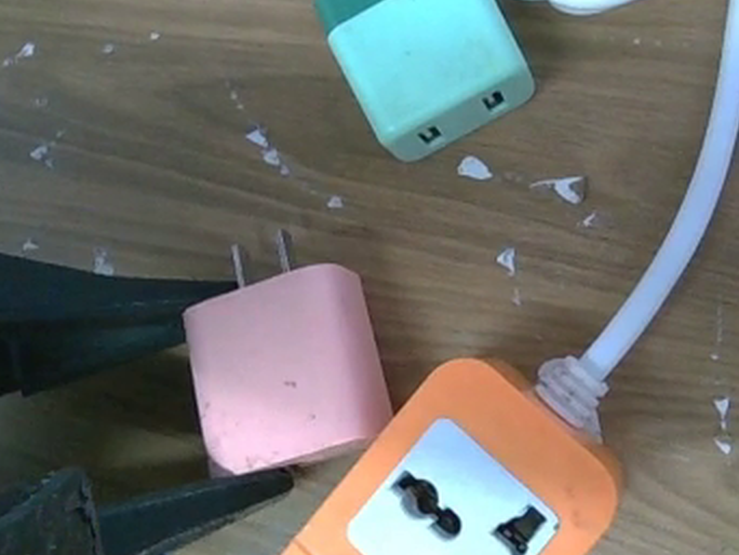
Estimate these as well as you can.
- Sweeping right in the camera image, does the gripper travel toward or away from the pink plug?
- Away from
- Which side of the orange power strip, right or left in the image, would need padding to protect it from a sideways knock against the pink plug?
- Left
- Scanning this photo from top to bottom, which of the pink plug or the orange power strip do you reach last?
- The orange power strip
